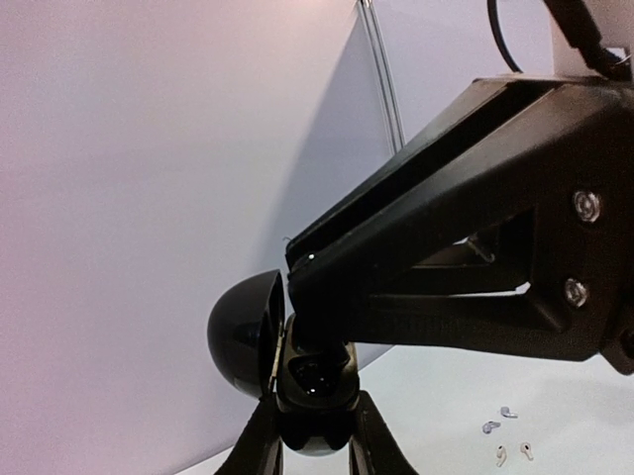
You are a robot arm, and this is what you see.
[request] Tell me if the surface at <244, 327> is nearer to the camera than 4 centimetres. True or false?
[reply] false
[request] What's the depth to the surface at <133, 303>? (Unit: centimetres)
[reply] 42.6 centimetres
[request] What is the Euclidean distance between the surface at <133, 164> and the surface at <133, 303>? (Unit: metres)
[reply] 0.198 metres
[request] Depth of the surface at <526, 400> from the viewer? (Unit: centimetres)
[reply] 46.4 centimetres
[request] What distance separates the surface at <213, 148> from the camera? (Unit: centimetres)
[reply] 51.5 centimetres
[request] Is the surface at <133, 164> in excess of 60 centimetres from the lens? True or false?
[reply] false
